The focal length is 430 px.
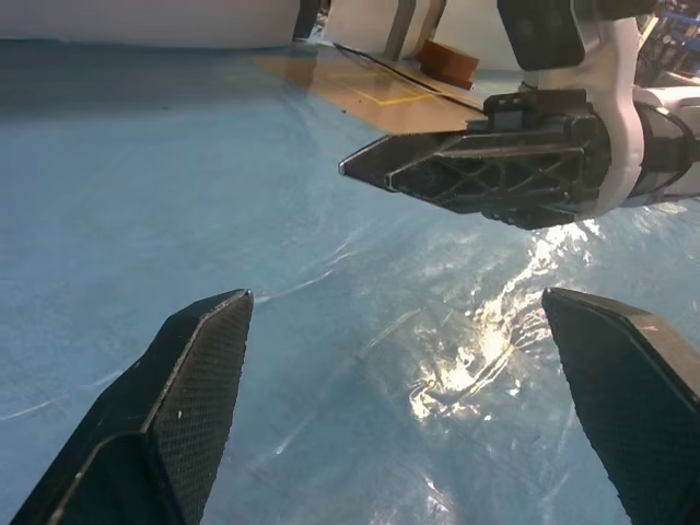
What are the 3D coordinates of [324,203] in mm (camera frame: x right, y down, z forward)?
(-20, -50, 347)

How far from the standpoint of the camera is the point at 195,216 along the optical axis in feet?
0.95

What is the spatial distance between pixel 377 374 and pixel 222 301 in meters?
0.14

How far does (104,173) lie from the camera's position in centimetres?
30.3

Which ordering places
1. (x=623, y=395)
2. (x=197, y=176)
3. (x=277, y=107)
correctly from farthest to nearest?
(x=277, y=107), (x=197, y=176), (x=623, y=395)

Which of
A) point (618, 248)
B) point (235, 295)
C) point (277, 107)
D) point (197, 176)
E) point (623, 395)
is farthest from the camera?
point (277, 107)

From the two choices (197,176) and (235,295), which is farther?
(197,176)

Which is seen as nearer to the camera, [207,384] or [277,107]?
[207,384]

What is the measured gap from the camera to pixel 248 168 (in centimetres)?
36.3

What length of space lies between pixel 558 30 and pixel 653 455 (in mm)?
168

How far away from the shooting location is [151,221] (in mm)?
271

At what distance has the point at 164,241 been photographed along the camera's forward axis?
10.20 inches

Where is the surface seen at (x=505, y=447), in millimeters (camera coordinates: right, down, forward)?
(72, 84, 196)

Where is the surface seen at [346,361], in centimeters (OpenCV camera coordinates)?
(-0.2, 4.8, 21.5)

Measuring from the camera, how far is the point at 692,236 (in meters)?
0.52

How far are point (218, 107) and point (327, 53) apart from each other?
474 millimetres

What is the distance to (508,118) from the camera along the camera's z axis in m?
0.19

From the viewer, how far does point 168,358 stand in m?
0.07

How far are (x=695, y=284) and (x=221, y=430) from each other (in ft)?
1.59

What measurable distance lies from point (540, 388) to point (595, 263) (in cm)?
20.6

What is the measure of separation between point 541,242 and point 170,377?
1.268ft

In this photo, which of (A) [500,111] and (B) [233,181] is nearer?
(A) [500,111]

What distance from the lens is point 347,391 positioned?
20.0 cm
